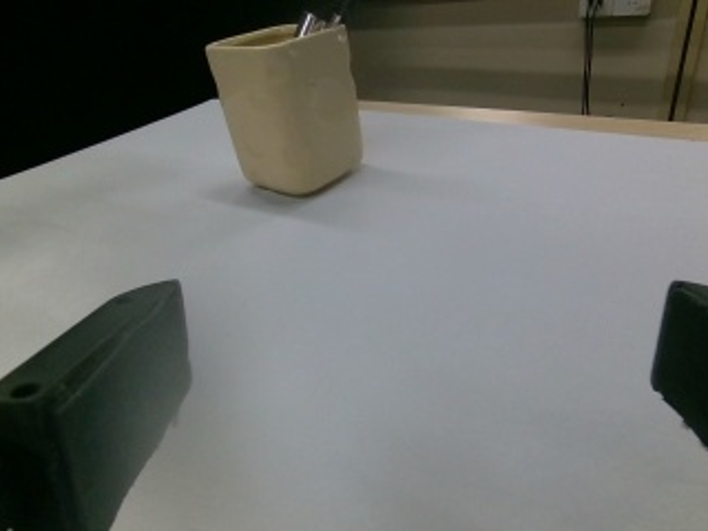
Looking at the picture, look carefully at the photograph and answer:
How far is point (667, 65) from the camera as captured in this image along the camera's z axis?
1204 millimetres

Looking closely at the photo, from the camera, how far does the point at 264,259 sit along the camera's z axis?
29.8 cm

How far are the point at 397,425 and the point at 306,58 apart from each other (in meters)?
0.243

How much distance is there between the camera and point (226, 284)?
28.3 centimetres

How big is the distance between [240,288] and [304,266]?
3.8 cm

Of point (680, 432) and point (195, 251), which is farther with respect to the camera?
point (195, 251)

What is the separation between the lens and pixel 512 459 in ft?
0.532

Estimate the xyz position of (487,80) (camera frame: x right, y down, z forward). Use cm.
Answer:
(42.6, -58.6, 150.2)

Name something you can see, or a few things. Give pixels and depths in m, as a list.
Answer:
- cup (286,107): 0.323 m

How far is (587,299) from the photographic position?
0.221 metres

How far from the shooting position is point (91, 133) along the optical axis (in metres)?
0.807

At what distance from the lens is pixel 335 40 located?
33.0 cm

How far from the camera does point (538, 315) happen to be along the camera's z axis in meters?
0.217

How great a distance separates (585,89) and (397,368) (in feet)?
4.632

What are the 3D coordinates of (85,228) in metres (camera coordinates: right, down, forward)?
(-0.208, -0.028, 0.382)

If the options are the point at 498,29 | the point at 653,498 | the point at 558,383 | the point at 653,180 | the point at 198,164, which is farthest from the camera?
the point at 498,29

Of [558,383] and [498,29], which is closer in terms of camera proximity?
[558,383]

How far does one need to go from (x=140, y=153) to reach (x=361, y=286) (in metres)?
0.380
